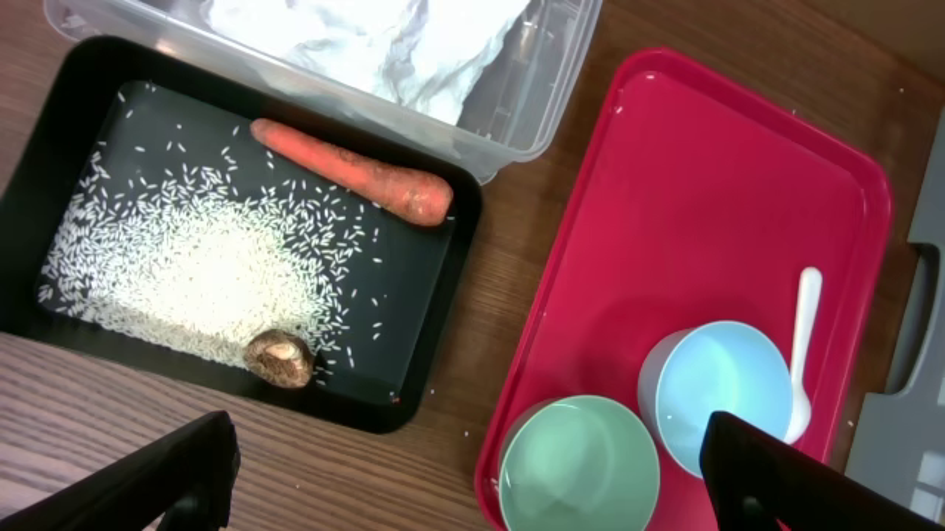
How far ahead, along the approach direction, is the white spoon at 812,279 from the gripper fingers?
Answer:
It's 30.6 cm.
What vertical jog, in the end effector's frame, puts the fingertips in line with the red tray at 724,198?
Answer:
The gripper's vertical error to the red tray at 724,198, expressed in its own frame, is 5.7 cm down.
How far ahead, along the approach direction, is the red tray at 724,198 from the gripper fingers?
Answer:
It's 33.0 cm.
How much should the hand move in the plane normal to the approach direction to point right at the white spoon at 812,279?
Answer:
Move the gripper 30.4 cm right and 12.5 cm down.
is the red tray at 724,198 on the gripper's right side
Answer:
yes
